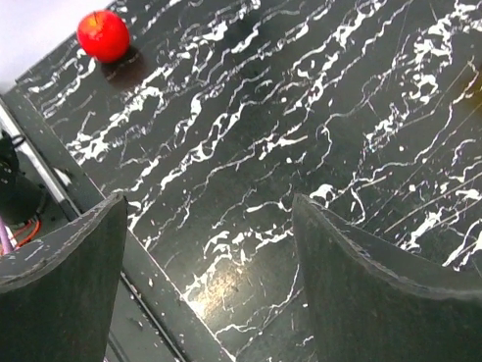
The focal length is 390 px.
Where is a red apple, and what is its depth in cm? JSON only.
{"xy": [101, 30], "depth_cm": 57.9}
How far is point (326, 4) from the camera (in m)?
0.566
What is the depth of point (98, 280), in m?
0.109
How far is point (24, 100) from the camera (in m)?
0.651
